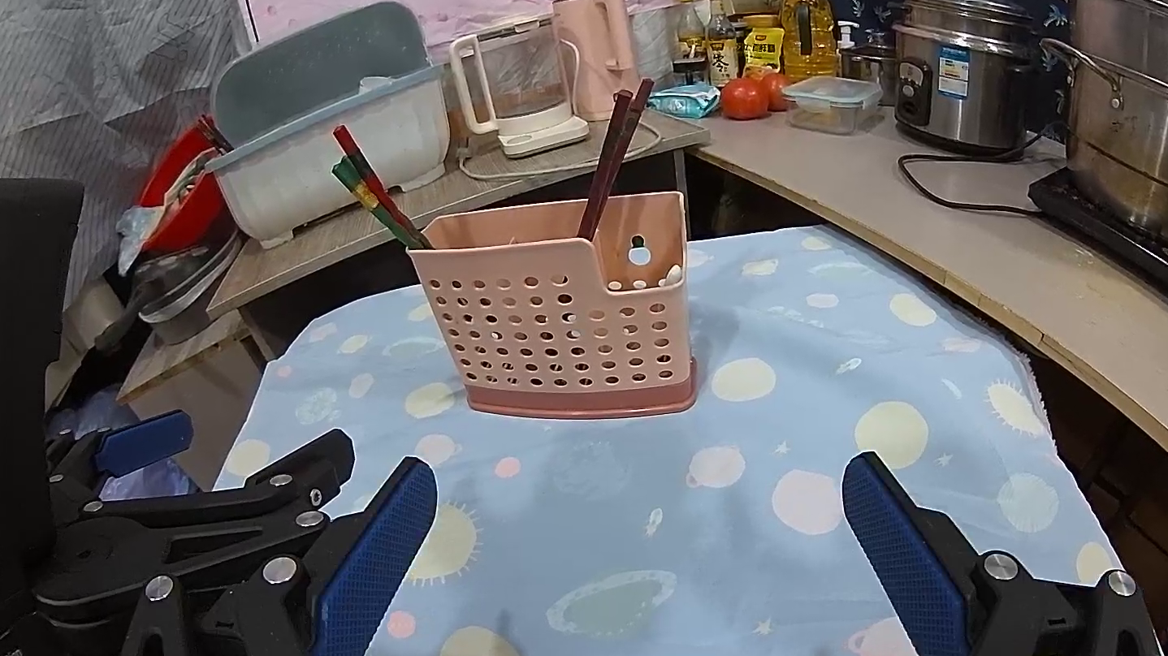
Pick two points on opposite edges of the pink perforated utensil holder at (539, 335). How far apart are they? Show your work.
Real size ≈ 16.0 cm
Edges: (544, 204), (559, 418)
Size in the image = √((559 - 544)² + (418 - 204)²) = 215 px
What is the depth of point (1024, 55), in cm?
50.6
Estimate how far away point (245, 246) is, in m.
0.69
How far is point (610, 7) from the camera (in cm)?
72.2
